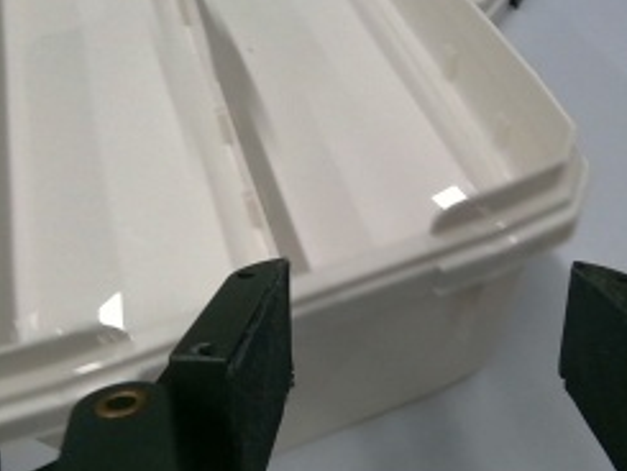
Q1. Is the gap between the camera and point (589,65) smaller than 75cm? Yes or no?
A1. Yes.

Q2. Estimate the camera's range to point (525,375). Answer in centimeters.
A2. Its depth is about 24.1cm.

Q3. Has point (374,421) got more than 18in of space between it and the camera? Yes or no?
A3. No.

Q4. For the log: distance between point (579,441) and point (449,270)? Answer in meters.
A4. Just about 0.128m.

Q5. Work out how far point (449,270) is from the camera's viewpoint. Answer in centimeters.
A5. About 15.3cm.

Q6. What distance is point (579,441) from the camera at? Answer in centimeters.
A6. It's roughly 22.1cm from the lens.

